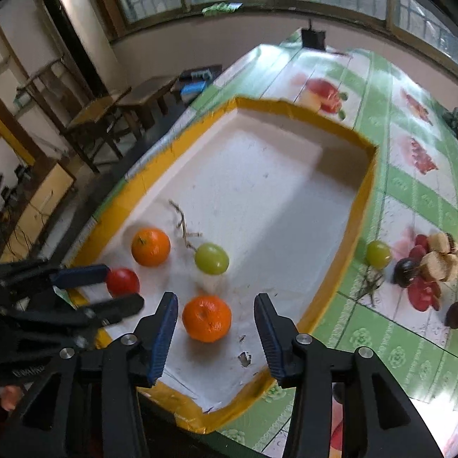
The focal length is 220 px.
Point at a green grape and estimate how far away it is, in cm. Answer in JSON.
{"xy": [211, 260], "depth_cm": 17.0}
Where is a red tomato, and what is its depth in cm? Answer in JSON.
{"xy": [121, 280], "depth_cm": 16.4}
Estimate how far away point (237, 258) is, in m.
0.19
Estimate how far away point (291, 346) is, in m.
0.07
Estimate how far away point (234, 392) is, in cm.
14.0
